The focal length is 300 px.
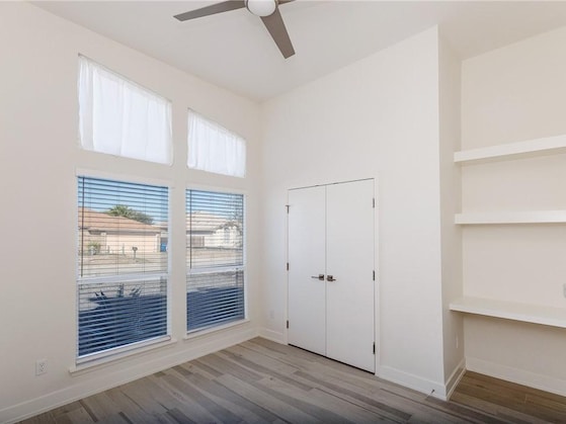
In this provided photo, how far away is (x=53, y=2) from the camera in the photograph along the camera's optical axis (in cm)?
264

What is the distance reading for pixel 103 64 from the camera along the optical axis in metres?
3.09

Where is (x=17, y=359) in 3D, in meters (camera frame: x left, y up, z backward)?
(2.15, -1.20, -2.51)

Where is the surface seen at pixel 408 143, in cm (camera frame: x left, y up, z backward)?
(-129, 70, -305)

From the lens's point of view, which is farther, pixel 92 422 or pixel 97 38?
pixel 97 38

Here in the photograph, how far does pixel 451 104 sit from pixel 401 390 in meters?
2.92

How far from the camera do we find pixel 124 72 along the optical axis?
3.23 m

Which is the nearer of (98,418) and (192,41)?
(98,418)

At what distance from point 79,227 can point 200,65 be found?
2219 millimetres

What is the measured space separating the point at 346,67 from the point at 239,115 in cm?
164

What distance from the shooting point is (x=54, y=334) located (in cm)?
270

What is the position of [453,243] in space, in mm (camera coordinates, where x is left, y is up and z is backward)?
(-1757, -323, -3064)

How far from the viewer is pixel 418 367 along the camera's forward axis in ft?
9.49

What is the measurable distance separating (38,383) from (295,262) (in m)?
2.78

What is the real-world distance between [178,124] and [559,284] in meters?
4.30

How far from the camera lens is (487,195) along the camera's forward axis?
318 cm

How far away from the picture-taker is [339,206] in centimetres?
357

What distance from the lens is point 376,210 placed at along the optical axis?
3.25 metres

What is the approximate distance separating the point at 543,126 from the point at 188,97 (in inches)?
153

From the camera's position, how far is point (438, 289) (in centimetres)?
279
